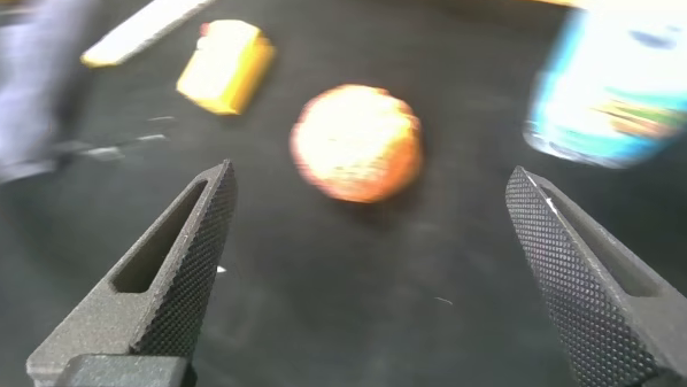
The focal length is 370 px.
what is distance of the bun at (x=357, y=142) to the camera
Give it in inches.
8.8 inches.
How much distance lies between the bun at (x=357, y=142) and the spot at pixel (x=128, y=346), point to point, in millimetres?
I'd say 172 millimetres.
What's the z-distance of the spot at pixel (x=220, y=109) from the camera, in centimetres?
Looks like 30.8 centimetres.
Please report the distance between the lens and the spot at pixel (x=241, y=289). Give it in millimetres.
Close to 278 millimetres.
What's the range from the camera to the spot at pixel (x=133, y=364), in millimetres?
The camera is 64 millimetres from the spot at pixel (x=133, y=364).
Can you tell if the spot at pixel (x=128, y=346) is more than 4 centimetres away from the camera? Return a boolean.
true
